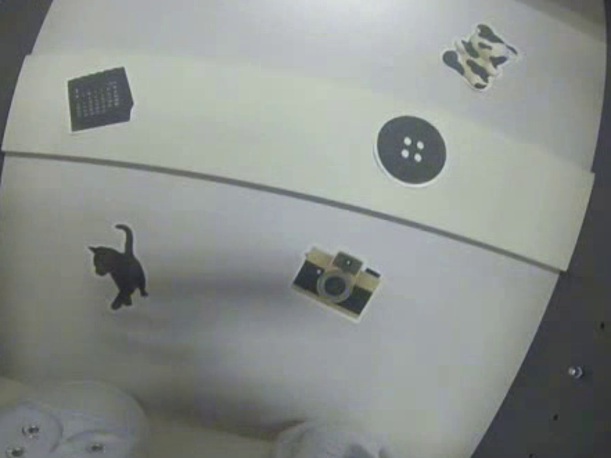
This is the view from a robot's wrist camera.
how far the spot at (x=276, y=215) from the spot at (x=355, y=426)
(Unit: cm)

15.6

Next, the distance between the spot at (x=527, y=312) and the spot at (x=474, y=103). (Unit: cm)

14.5

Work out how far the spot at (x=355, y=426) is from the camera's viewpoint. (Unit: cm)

25.6

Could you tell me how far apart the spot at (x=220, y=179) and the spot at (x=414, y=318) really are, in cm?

13.9

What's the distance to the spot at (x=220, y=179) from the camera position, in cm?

24.0

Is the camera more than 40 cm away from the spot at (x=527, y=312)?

No

